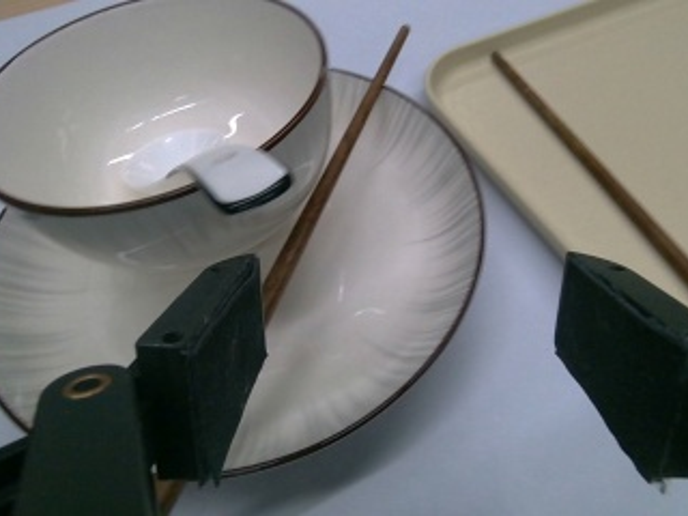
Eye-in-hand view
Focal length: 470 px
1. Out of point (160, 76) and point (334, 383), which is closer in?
point (334, 383)
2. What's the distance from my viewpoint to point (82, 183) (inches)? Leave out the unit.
7
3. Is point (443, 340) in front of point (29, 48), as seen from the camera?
Yes
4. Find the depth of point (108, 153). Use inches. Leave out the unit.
7
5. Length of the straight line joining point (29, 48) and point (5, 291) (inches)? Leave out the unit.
3
